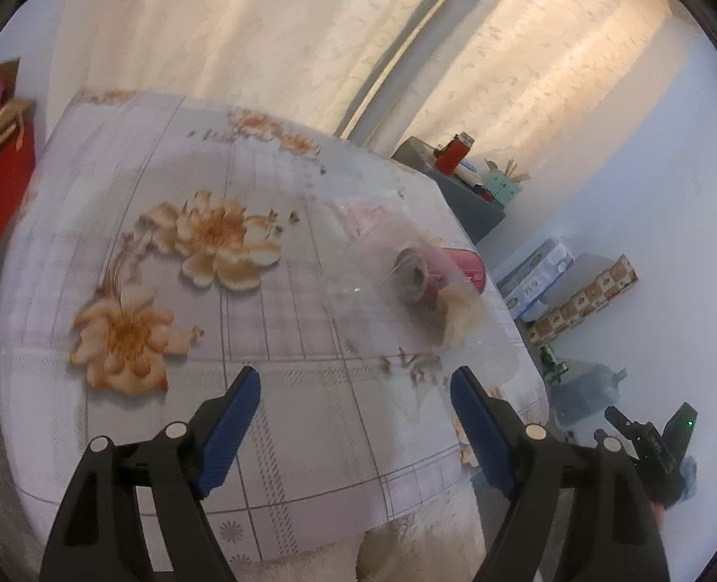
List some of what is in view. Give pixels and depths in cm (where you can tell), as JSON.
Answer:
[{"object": "floral cloth", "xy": [199, 281], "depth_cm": 21.1}, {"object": "pink can", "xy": [441, 274], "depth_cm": 29.0}, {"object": "water jug", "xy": [592, 387]}, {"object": "clear plastic container", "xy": [400, 262]}]

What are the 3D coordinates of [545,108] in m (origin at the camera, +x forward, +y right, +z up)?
(1.020, 0.916, 0.896)

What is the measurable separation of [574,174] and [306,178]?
4.402 ft

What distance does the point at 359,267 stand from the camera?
0.324 meters

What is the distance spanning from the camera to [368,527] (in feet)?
0.539

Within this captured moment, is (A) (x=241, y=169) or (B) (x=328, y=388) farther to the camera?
(A) (x=241, y=169)

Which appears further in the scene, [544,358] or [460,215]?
[544,358]

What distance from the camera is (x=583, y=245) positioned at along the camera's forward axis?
4.386 ft

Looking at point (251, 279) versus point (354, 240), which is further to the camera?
point (354, 240)

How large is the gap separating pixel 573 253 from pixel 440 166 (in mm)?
978

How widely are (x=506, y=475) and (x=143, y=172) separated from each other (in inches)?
14.45

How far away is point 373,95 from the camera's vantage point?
89.7 centimetres

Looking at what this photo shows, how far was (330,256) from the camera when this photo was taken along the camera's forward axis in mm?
310

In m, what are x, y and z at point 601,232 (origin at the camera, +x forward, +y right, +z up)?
(1.262, 1.421, 0.349)

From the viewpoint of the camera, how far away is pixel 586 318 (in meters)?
1.281

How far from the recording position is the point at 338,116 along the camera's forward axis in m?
0.952

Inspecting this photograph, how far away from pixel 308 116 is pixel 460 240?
0.751 m

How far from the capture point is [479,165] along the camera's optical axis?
46.39 inches
